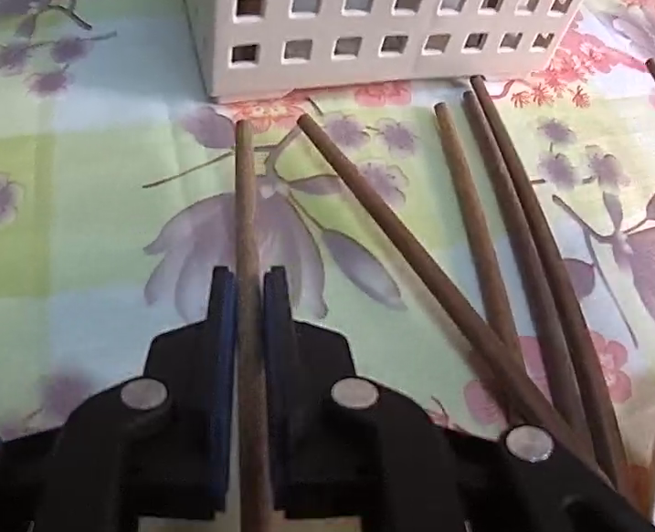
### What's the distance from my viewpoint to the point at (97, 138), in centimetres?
~16.2 cm

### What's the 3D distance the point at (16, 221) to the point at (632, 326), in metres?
~0.194 m

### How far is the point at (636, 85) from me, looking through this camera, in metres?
~0.238 m

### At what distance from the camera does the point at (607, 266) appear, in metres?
~0.179 m

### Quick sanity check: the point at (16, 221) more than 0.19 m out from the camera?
Nope

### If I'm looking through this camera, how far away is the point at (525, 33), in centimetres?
~18.8 cm

